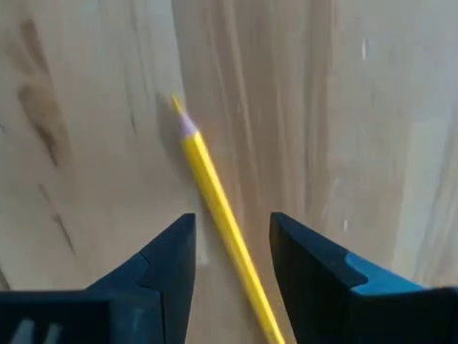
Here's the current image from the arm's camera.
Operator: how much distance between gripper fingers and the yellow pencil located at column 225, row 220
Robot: 2.0 centimetres
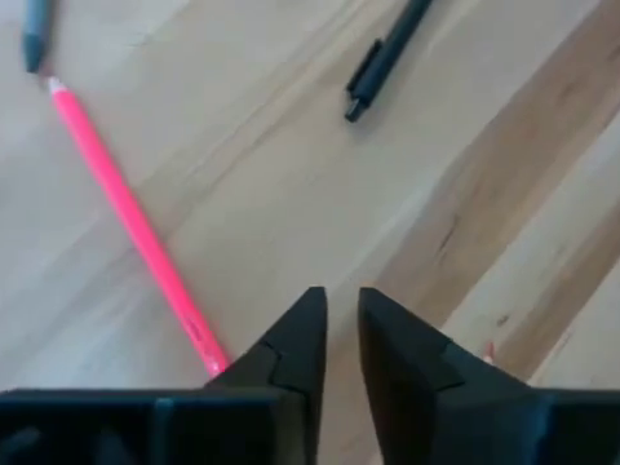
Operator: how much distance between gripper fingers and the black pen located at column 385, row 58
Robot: 13.0 centimetres
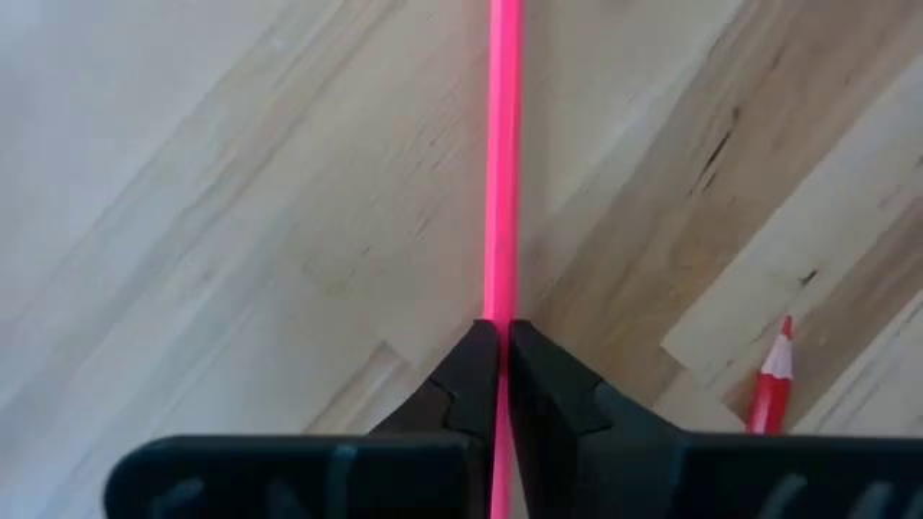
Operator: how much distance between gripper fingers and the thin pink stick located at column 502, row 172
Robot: 4.2 centimetres
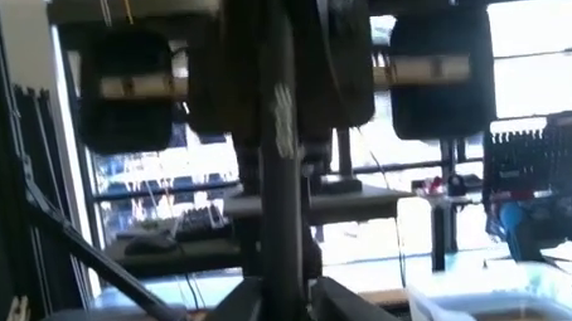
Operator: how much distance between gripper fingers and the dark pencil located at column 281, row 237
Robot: 1.7 centimetres
